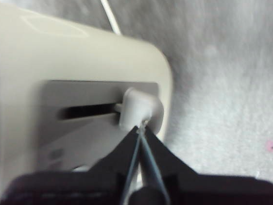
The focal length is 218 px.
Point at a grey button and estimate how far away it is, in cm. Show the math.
Pixel: (140, 109)
Opposite edges: (114, 109), (163, 110)
Span in the image = √((163 − 114)² + (110 − 109)²) = 49 px
Actual span ≈ 3.2 cm
Depth = focal length × actual span ÷ span in the image = 218 × 3.2 ÷ 49 = 14.2 cm
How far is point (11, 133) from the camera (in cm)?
9.4
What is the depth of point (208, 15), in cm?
20.1
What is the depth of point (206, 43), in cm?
20.3
